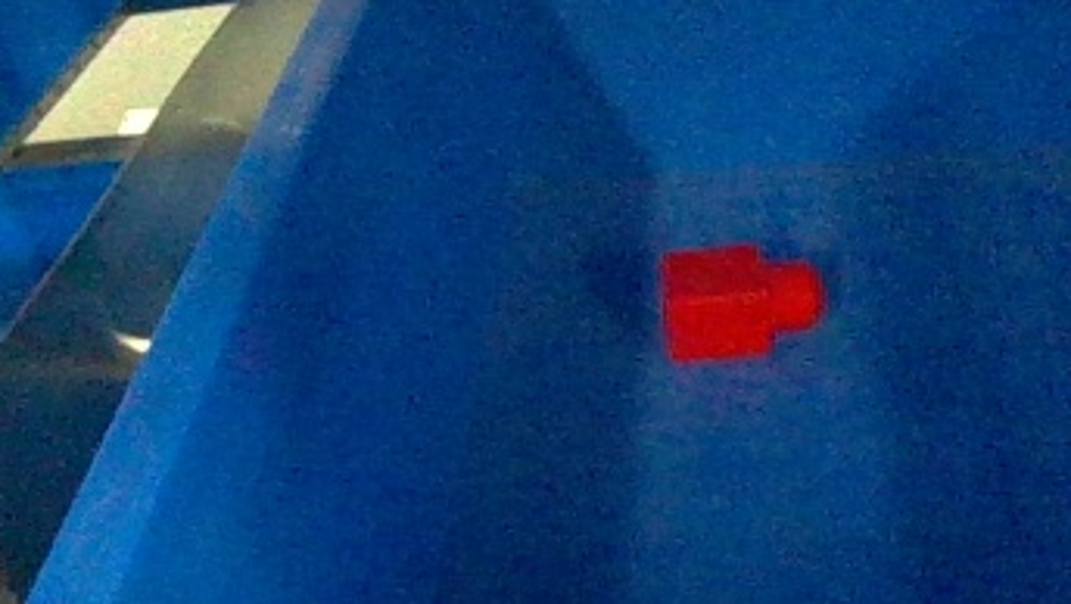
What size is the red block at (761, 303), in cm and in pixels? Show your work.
Actual span ≈ 6.2 cm
Edge pixels: (661, 303), (826, 303)
Apparent span = 826 − 661 = 165 px
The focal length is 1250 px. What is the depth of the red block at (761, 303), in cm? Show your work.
Depth = focal length × actual span ÷ apparent span = 1250 × 6.2 ÷ 165 = 47.0 cm
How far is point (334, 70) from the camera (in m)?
0.354
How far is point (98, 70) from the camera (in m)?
0.988
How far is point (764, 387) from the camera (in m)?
0.460
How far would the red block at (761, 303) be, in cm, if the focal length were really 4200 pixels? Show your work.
Depth = focal length × actual span ÷ apparent span = 4200 × 6.2 ÷ 165 = 157.8 cm
